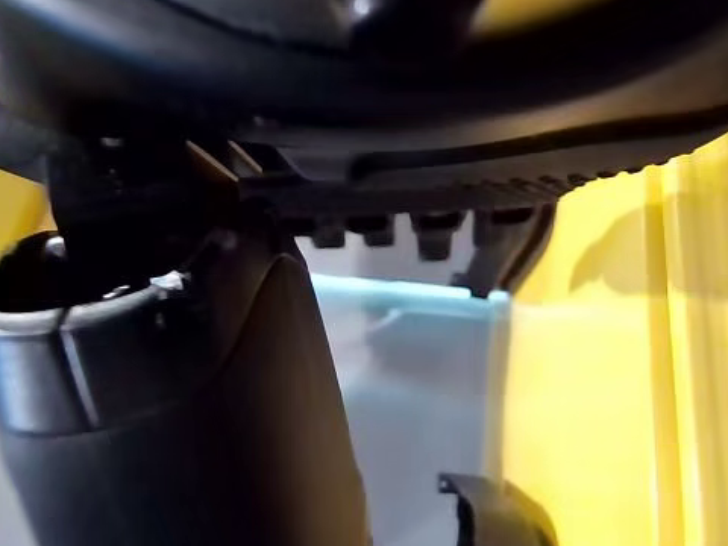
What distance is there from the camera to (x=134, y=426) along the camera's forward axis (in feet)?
0.179

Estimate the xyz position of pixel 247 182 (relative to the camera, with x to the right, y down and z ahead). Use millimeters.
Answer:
(-19, -15, 75)

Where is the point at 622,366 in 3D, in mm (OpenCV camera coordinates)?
(71, 26, 127)

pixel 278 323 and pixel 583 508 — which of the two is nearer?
pixel 278 323

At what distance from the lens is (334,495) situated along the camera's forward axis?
3.07 inches

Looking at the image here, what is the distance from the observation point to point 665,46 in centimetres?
5.4

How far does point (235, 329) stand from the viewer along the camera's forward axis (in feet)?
0.200

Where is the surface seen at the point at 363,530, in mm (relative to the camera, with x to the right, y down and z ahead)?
(0, 50, 88)

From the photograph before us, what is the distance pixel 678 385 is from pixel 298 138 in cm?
10.7

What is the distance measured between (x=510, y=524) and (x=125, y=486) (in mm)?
160

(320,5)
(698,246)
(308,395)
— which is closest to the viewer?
(320,5)

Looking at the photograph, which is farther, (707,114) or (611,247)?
(611,247)

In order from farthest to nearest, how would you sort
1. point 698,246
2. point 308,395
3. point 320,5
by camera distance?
point 698,246, point 308,395, point 320,5

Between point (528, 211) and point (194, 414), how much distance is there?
6.9cm

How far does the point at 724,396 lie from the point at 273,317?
0.356ft

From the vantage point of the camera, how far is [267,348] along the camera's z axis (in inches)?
2.59

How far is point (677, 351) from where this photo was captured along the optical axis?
4.40 inches

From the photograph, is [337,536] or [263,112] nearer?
[263,112]

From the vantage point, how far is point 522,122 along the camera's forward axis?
0.189 feet

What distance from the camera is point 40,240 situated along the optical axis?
0.068 m

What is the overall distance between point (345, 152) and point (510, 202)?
1.22 inches

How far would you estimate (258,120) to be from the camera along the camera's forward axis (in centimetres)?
5.8

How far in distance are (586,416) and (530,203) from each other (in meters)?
0.099
